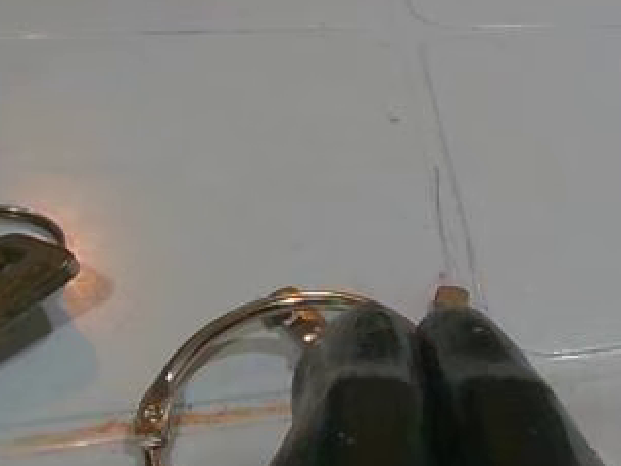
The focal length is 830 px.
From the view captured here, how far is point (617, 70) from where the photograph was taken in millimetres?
197

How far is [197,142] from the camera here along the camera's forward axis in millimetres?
162

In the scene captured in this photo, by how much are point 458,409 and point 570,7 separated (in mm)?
175

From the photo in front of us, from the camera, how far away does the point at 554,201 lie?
0.505 feet

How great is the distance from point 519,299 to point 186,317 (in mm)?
53

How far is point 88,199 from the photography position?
146 mm

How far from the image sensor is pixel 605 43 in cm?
20.7

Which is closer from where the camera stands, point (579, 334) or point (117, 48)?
point (579, 334)

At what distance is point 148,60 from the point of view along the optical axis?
7.29 inches

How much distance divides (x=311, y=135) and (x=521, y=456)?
10.8 cm

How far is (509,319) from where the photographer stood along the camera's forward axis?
5.06 inches

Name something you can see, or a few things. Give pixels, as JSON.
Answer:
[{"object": "ring", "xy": [205, 393]}]

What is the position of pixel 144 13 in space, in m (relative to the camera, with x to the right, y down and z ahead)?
(-0.039, -0.052, 0.202)

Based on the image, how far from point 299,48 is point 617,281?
0.304ft

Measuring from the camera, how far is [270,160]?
15.8 centimetres

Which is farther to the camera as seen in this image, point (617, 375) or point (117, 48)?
point (117, 48)

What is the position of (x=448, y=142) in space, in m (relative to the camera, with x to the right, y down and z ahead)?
(0.028, -0.018, 0.167)

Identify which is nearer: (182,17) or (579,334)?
(579,334)
